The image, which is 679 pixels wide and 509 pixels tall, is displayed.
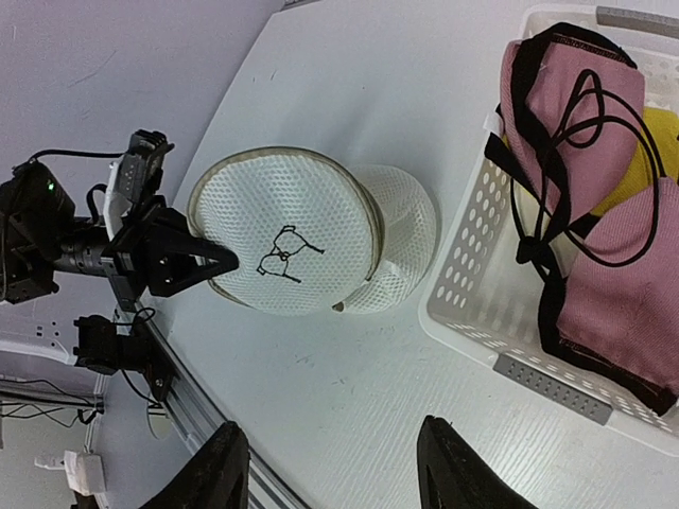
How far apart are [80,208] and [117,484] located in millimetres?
597

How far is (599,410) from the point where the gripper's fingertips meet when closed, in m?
0.16

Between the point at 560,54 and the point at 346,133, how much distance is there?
0.938ft

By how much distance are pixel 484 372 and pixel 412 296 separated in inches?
3.90

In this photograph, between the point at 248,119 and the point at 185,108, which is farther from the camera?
the point at 185,108

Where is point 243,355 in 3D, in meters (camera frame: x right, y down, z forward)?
(-0.116, 0.131, 0.455)

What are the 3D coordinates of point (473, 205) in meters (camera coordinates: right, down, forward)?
(0.099, -0.035, 0.242)

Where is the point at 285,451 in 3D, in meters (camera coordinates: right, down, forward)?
(-0.053, 0.224, 0.375)

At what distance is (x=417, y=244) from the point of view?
0.34m

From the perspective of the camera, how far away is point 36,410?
590 millimetres

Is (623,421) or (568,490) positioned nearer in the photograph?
(623,421)

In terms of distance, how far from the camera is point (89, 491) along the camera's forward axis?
1.957 feet

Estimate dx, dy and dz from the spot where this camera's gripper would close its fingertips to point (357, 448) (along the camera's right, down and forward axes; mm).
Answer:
(24, 138, 231)

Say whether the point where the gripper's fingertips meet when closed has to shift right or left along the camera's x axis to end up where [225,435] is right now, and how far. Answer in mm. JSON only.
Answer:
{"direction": "left", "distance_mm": 28}

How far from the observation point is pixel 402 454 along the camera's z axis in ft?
0.97

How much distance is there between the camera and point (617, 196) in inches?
8.19

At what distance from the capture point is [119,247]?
254mm

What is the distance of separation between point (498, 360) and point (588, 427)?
117 mm

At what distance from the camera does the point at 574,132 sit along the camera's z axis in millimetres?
189

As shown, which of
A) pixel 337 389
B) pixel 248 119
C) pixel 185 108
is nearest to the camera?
pixel 337 389

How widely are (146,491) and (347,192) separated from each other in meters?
0.66

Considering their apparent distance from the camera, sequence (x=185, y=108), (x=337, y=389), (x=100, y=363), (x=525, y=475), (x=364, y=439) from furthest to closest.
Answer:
(x=185, y=108) → (x=100, y=363) → (x=337, y=389) → (x=364, y=439) → (x=525, y=475)

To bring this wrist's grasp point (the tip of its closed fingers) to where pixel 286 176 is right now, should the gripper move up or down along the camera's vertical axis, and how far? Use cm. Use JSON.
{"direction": "up", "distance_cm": 10.8}

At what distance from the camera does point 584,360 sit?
0.22 metres

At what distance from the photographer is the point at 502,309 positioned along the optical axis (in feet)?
0.91

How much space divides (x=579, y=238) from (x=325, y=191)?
194 mm

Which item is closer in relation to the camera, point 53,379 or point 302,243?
point 302,243
